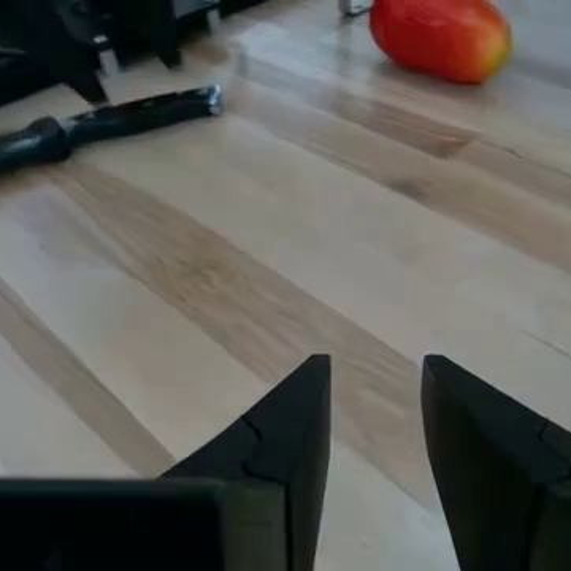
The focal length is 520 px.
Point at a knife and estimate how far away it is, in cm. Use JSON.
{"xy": [45, 143], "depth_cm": 30.9}
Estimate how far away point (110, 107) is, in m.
0.34
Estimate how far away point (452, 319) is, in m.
0.22
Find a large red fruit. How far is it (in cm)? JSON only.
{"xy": [443, 37], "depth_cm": 34.5}
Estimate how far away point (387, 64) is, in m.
0.40
